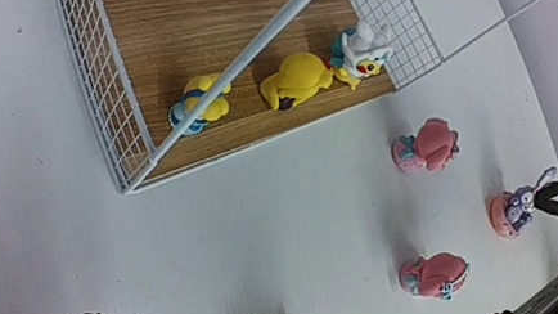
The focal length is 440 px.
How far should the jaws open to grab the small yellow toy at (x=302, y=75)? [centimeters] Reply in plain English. 3.4 cm
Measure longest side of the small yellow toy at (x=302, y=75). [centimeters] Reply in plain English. It's 5.5 cm long.
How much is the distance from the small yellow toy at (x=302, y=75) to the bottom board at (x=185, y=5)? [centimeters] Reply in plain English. Straight line: 11.6 cm.
